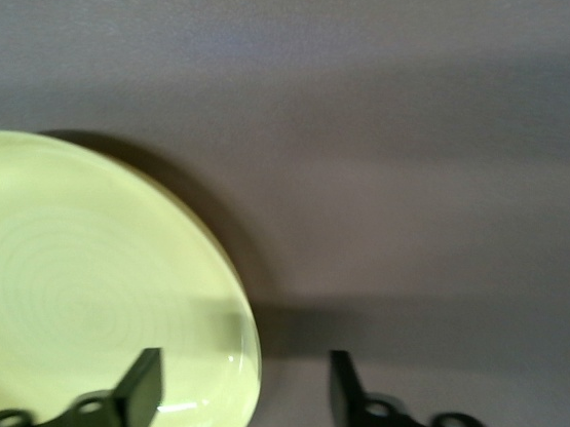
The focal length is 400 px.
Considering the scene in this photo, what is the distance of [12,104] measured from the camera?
0.517 feet

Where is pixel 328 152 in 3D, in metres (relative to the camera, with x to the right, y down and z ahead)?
(0.016, -0.022, 0.146)

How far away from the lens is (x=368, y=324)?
6.68 inches

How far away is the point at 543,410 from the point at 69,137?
0.232 meters

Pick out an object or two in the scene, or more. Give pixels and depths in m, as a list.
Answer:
- yellow plate [77, 295]: 0.184 m

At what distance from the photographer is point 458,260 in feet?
0.504

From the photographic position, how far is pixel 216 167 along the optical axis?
155 mm

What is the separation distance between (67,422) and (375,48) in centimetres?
14.5

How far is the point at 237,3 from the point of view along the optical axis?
0.437ft

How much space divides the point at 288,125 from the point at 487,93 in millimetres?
67

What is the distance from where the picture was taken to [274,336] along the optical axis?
0.179 m

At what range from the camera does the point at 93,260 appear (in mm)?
175

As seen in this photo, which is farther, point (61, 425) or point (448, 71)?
point (448, 71)

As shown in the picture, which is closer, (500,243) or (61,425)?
(61,425)

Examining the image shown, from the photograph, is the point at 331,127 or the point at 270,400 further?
the point at 270,400

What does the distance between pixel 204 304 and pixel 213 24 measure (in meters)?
0.112

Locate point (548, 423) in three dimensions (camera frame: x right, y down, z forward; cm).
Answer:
(11.6, 9.2, 17.3)

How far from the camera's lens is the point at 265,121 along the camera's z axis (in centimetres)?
14.6
